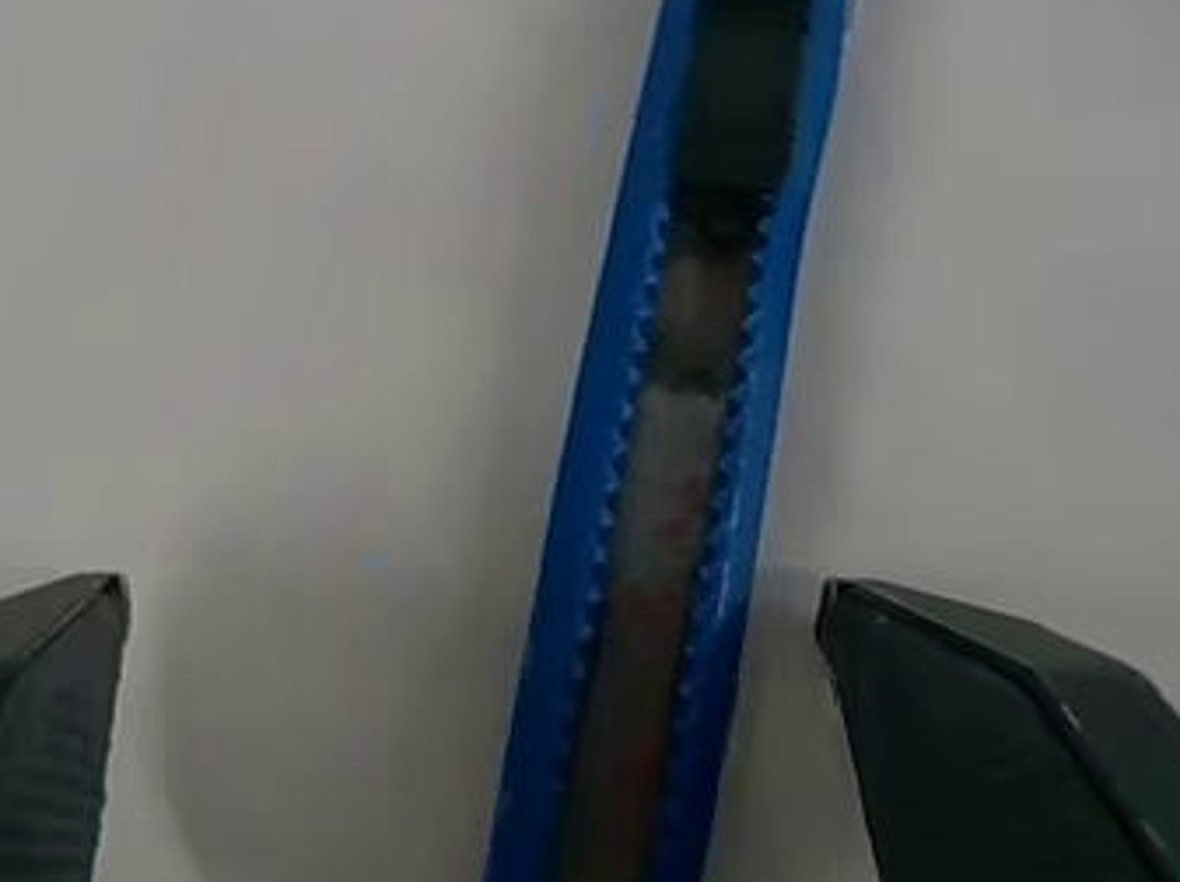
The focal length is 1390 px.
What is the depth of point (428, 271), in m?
0.12
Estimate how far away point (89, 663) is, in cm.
9.3
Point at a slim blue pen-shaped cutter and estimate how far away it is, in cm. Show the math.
Pixel: (625, 694)
Edges: (547, 543), (750, 580)
Span in pixels = √((750 − 547)² + (580 − 543)²) = 206 px
Actual span ≈ 1.5 cm
Distance from the camera = focal length × actual span ÷ span in pixels = 1390 × 1.5 ÷ 206 = 10.1 cm
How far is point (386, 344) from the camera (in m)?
0.12
